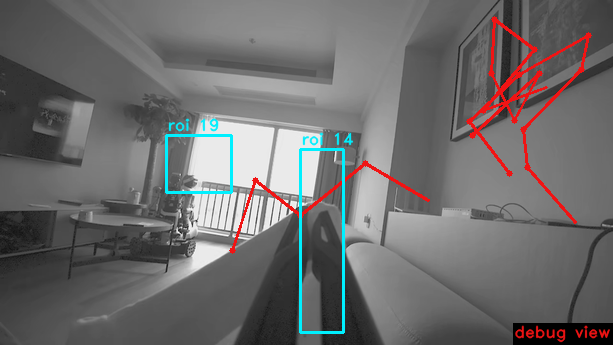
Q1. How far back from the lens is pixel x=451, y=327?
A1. The camera is 0.44 m from pixel x=451, y=327.

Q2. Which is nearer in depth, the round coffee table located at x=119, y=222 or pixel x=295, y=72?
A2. The round coffee table located at x=119, y=222, it seems.

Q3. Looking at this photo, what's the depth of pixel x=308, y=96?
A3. Roughly 3.15 m from the viewpoint.

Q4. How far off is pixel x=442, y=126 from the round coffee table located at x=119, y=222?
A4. Approximately 2.62 m.

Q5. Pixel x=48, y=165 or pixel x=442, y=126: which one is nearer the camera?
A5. Pixel x=442, y=126, by the look of it.

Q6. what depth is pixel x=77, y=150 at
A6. It's about 2.18 m away.

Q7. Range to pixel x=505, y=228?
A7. Approximately 0.60 m.

